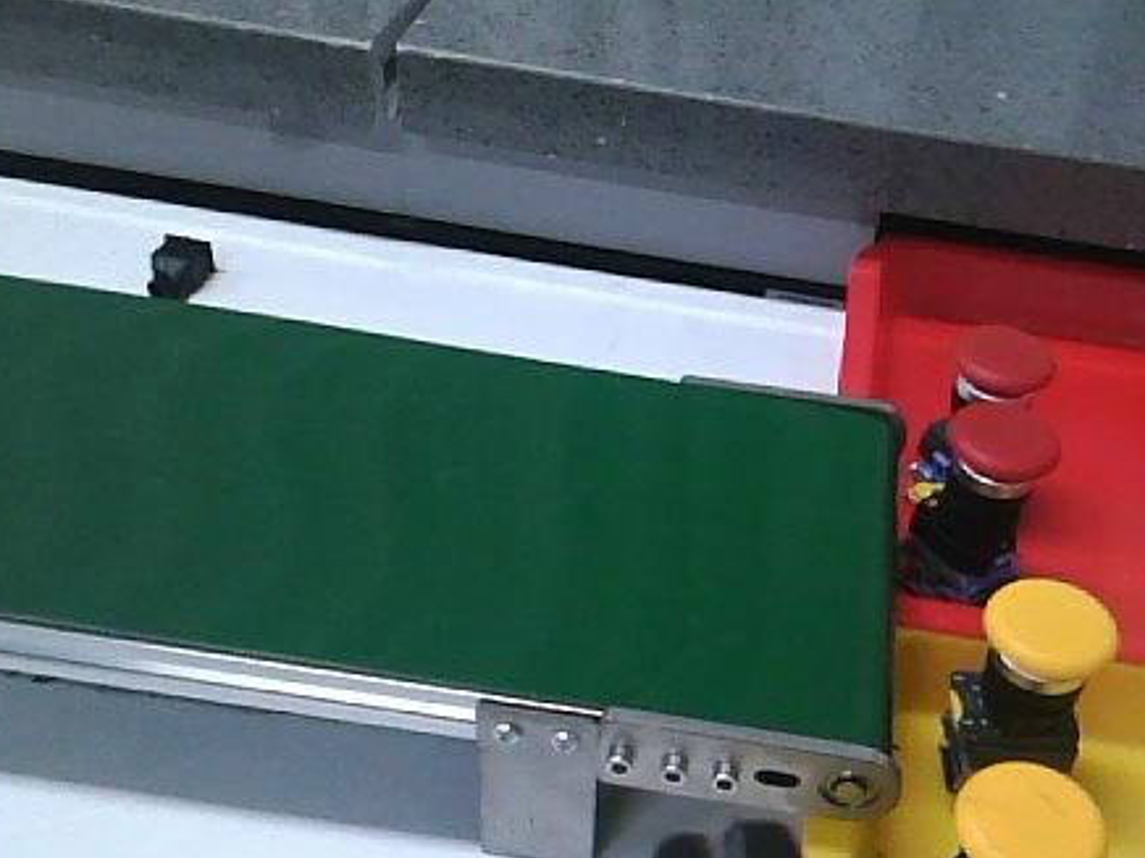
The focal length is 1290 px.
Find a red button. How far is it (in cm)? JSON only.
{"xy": [1007, 360], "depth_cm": 46.1}
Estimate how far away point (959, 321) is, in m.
0.613
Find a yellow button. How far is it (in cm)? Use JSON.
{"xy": [1030, 830], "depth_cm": 31.9}
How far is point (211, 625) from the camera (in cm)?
34.9
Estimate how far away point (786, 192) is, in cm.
57.6
